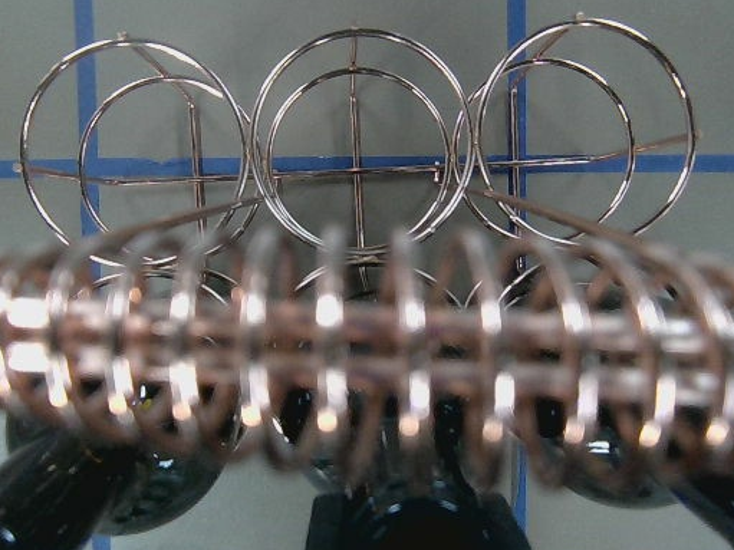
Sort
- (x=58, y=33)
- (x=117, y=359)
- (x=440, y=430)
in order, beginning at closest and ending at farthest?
1. (x=117, y=359)
2. (x=440, y=430)
3. (x=58, y=33)

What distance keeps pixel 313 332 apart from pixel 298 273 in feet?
0.753

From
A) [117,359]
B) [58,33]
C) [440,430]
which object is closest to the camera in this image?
[117,359]

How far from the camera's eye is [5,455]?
1.216 feet

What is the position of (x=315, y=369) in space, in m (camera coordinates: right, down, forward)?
(-0.011, 0.021, 0.145)

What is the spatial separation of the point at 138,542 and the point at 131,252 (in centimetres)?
16.5

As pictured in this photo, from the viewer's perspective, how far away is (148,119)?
1.193 feet

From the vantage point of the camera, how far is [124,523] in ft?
0.671

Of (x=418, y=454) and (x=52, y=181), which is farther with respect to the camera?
(x=52, y=181)

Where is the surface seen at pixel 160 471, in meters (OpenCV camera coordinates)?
(-0.061, 0.058, 0.195)

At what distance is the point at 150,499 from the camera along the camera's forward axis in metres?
0.202

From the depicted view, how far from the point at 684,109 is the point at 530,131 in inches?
3.35

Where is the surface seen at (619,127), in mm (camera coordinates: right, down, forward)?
(140, -82, 370)

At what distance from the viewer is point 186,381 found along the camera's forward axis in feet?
0.490

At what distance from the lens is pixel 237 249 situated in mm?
364

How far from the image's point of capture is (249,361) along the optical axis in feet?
0.475

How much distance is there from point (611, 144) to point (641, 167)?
0.021 metres

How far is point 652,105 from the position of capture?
36.9cm

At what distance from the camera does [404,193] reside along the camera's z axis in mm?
369

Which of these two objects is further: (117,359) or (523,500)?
(523,500)

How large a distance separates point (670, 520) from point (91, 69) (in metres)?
0.413

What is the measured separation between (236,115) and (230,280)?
8.7 cm

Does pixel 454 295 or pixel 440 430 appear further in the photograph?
pixel 454 295
